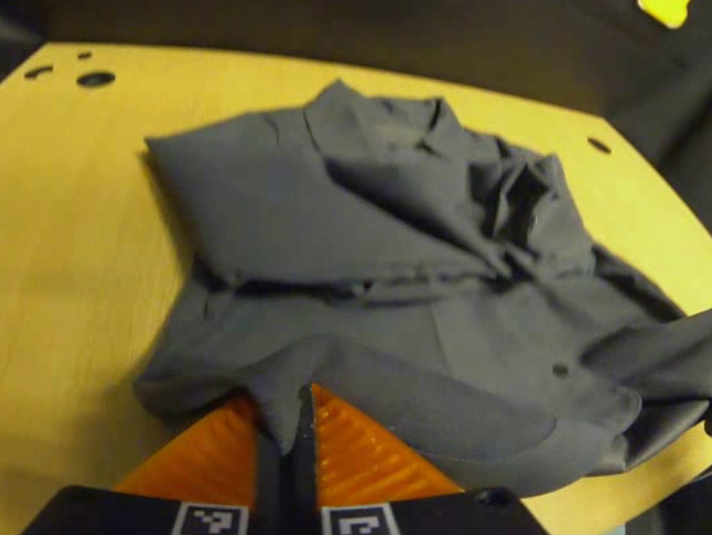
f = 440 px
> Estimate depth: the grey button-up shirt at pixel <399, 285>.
12.5 inches.
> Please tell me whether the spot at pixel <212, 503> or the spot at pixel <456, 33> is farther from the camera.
The spot at pixel <456, 33>.
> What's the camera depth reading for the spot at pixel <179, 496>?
3.2 inches.
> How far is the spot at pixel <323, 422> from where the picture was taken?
4.9 inches.
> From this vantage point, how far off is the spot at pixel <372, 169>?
14.2 inches.
